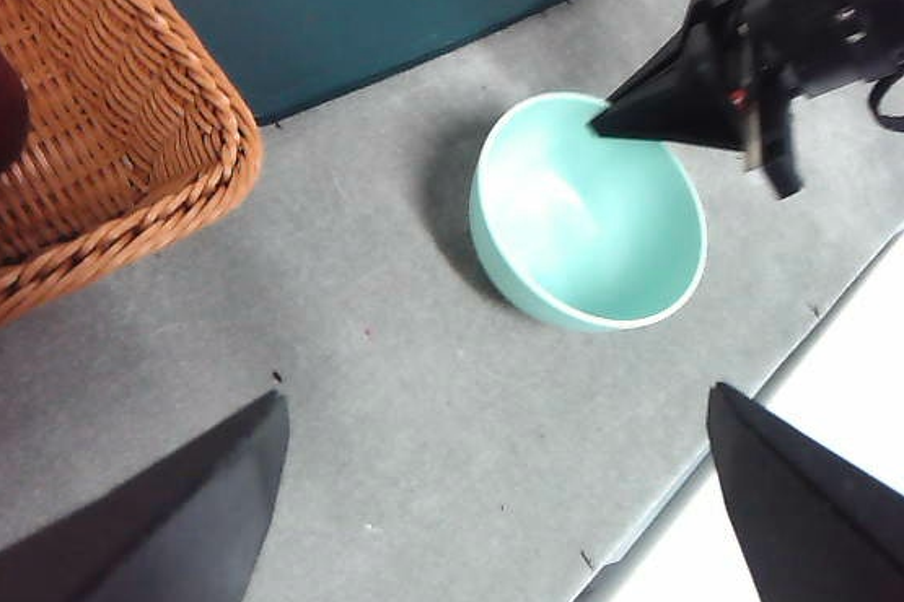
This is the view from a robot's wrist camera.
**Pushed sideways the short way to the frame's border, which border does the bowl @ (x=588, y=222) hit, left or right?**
right

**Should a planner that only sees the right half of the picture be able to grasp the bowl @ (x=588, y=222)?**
yes

